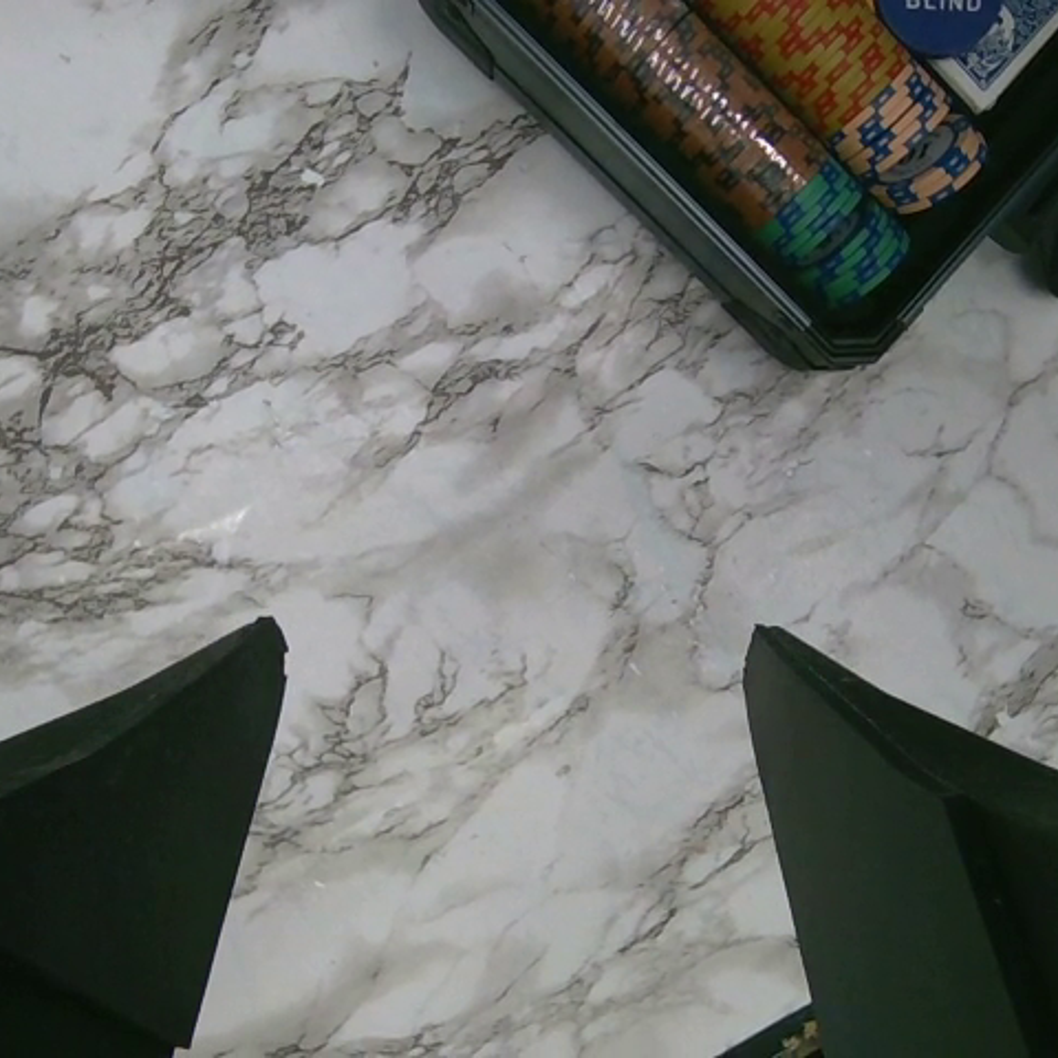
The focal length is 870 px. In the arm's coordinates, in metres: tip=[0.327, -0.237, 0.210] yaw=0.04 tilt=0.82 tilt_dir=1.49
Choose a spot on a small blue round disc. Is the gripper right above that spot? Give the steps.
Small blue round disc: at (937, 42)
Where the gripper would land: (472, 558)
Error right in the image ≈ 0.165 m
Error up in the image ≈ 0.185 m
Image right, in the arm's axes = (cos(yaw), sin(yaw)) = (cos(0.04), sin(0.04)) = (0.999, 0.040)
Image up, in the arm's axes = (-sin(yaw), cos(yaw)) = (-0.040, 0.999)
Move = error right × image right + error up × image up = 0.165 × (0.999, 0.040) + 0.185 × (-0.040, 0.999) = (0.157, 0.191) m
Target = tip + move = (0.327, -0.237) + (0.157, 0.191) = (0.484, -0.046) m
Distance to move = √(0.157² + 0.191²) = 0.247 m
Lined up (within 0.02 m)? 0.247 ≥ 0.02, so no
